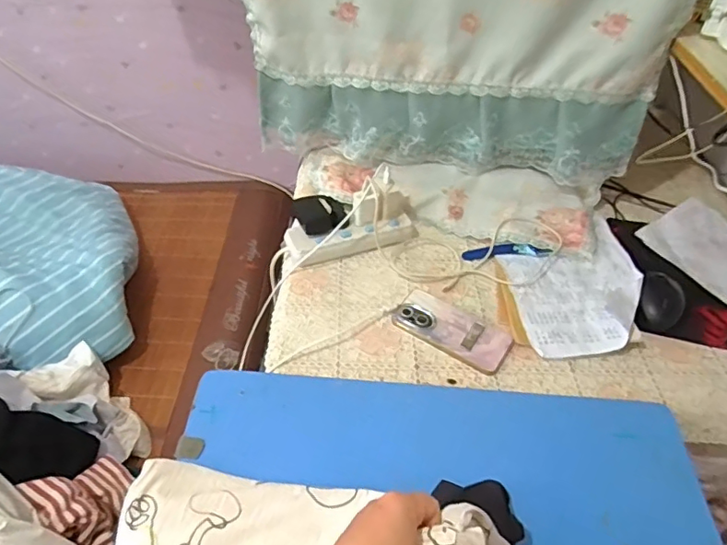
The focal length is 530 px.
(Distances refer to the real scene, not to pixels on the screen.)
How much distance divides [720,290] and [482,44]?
1.761ft

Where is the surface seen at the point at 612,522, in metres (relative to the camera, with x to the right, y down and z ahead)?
(0.274, 0.276, 0.601)

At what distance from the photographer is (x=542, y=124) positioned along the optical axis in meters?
0.903

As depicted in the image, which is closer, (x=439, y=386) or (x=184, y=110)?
(x=439, y=386)

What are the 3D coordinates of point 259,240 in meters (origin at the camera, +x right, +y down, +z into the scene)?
(-0.259, -0.079, 1.315)

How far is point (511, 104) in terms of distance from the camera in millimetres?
905

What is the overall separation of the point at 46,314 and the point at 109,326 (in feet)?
0.368

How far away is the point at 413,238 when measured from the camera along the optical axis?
3.014 feet

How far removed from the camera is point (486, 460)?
0.654 meters

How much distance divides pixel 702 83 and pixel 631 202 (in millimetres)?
335

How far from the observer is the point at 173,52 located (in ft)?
4.158

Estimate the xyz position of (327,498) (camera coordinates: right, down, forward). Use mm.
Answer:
(-39, 241, 567)

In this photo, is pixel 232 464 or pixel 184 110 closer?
pixel 232 464

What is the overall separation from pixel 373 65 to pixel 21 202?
0.859 m

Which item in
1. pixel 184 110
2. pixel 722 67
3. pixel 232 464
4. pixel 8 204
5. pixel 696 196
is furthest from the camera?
pixel 184 110

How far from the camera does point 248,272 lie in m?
1.268

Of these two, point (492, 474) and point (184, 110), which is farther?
point (184, 110)

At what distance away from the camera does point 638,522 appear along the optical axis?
60.0cm

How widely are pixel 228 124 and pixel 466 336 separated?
94.8 centimetres

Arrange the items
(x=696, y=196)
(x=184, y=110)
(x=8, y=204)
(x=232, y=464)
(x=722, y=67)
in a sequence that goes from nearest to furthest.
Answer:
1. (x=232, y=464)
2. (x=722, y=67)
3. (x=696, y=196)
4. (x=8, y=204)
5. (x=184, y=110)

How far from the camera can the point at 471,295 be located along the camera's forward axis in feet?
2.755

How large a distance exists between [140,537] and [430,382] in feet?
1.288

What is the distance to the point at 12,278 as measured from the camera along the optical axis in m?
0.992
